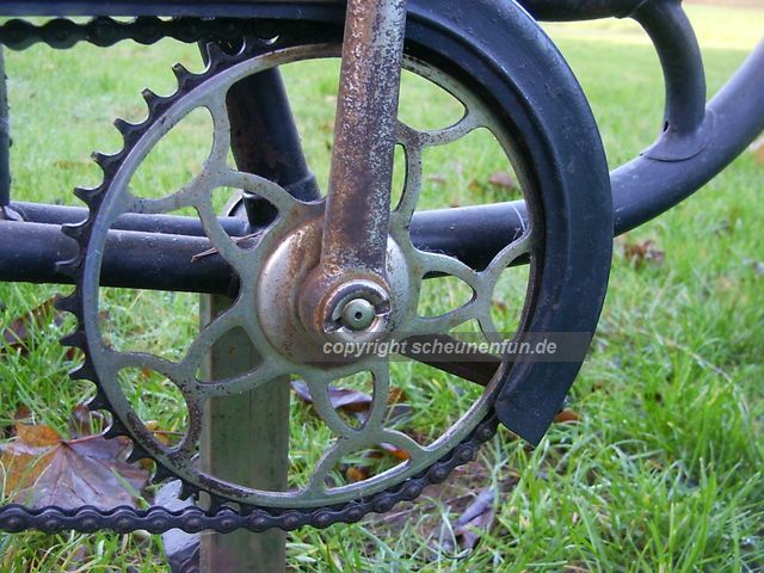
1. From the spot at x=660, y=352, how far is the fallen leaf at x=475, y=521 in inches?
8.4 inches
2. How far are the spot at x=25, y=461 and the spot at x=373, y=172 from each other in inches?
9.9 inches
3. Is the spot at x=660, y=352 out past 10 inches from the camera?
yes
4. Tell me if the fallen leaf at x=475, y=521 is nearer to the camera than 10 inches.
no
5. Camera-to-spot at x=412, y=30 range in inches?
19.9 inches
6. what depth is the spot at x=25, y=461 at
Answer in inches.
26.2 inches
